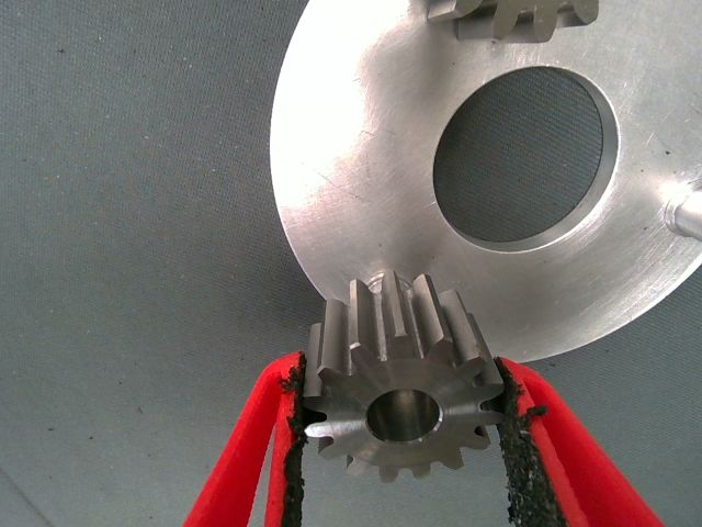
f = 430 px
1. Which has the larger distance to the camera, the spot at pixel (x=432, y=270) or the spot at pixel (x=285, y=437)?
spot at pixel (x=432, y=270)
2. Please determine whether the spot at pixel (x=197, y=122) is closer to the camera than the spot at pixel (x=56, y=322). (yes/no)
Yes.
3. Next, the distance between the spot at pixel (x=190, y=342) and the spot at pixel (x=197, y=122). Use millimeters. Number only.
73
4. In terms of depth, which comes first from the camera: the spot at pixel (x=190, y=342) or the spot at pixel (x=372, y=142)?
spot at pixel (x=372, y=142)
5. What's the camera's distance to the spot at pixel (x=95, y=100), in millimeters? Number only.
109
